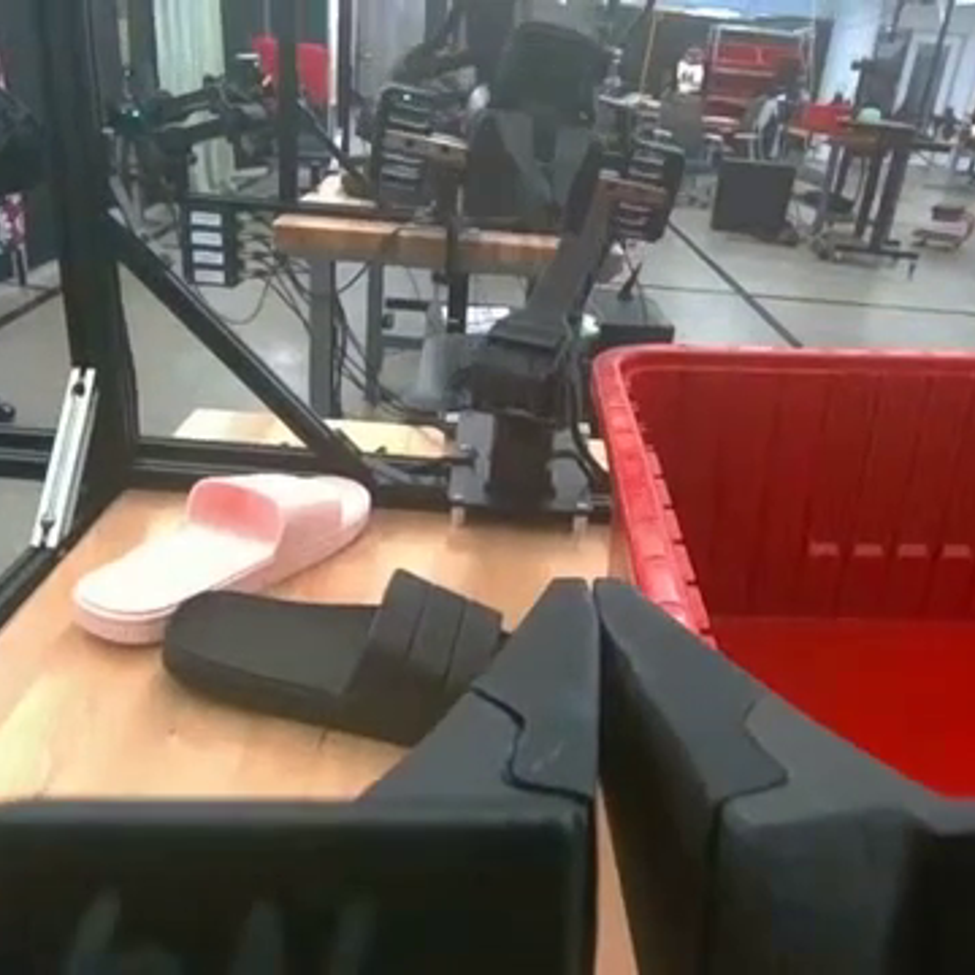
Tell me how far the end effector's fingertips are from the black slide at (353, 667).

0.44 meters.

